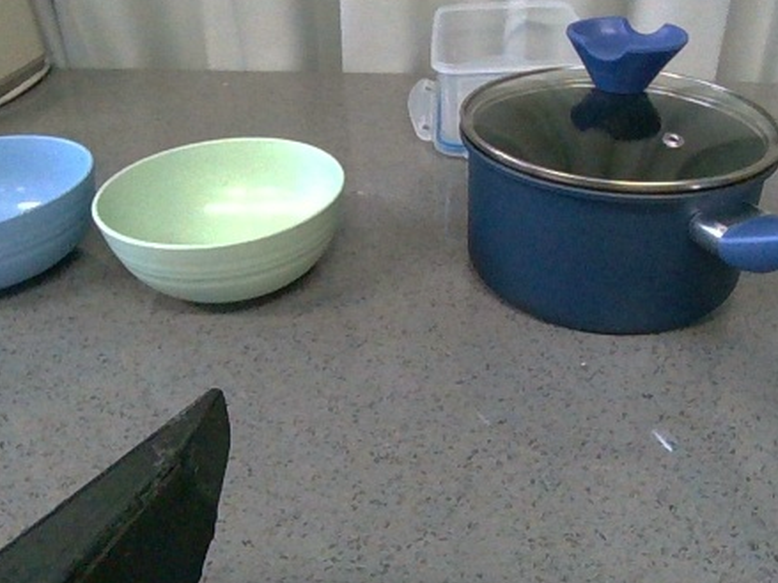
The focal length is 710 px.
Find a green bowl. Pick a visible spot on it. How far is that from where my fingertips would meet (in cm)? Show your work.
Where the fingertips would meet: at (501, 409), depth: about 10.0 cm
Green bowl: at (222, 220), depth: about 43.5 cm
Forward = object depth - fingertip depth = 43.5 - 10.0 = 33.5 cm
Right of the fingertips: about -14.6 cm
Down from the fingertips: about -4.1 cm
Distance = sqrt(forward^2 + right^2 + down^2) = sqrt(33.5^2 + (-14.6)^2 + (-4.1)^2) = 36.8 cm
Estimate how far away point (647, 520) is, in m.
0.261
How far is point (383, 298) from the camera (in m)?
0.386
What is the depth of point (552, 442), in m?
0.295
